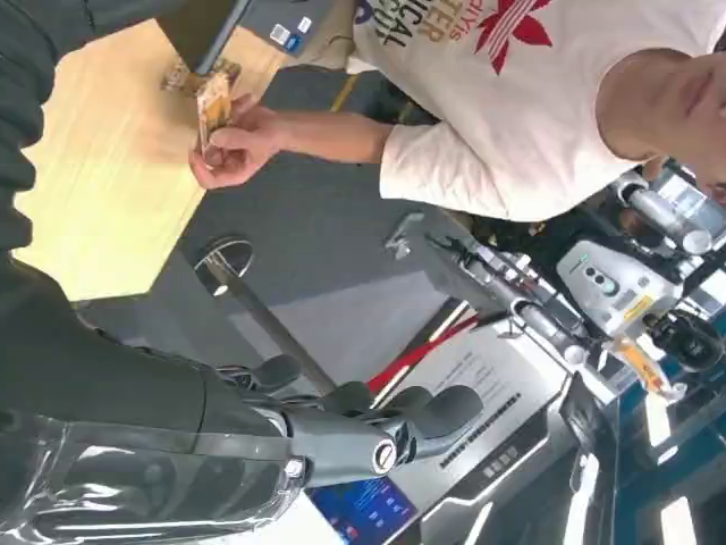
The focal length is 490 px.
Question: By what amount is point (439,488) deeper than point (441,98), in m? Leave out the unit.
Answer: 6.77

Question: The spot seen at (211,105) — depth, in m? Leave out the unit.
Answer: 0.52

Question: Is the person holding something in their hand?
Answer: Yes, a small packet.

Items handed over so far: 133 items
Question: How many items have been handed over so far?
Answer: 133 items

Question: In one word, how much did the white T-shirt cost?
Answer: Unknown

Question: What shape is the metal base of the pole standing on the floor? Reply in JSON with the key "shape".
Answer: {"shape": "round"}

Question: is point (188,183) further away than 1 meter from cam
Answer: No.

